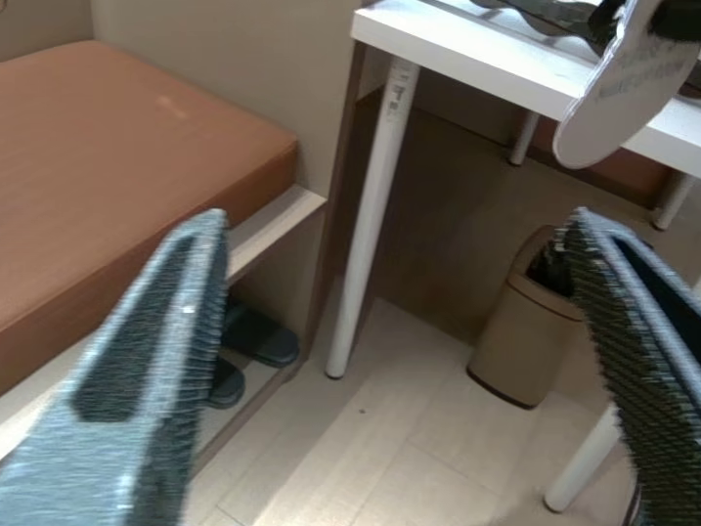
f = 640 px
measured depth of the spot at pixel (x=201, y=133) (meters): 0.89
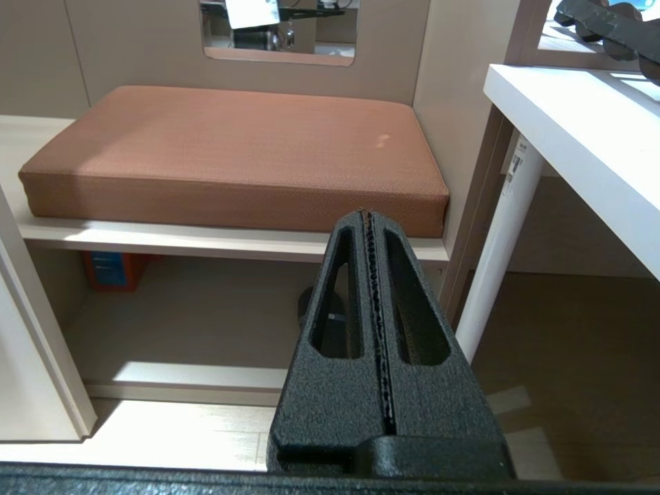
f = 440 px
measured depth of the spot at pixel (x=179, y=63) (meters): 1.00
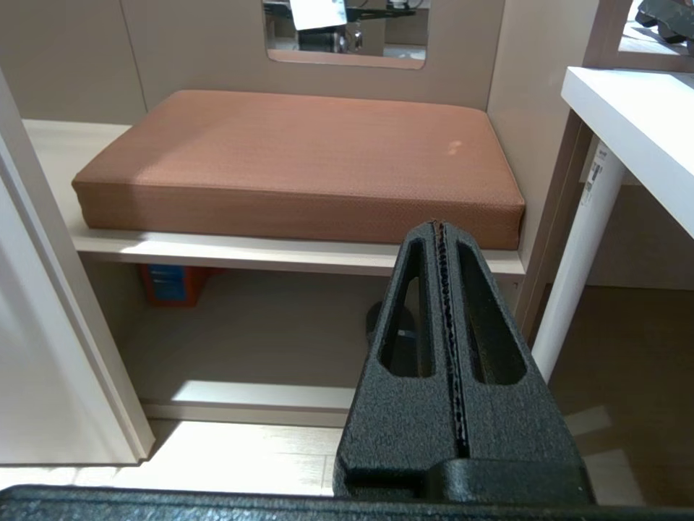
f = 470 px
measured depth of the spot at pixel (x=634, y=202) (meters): 1.10
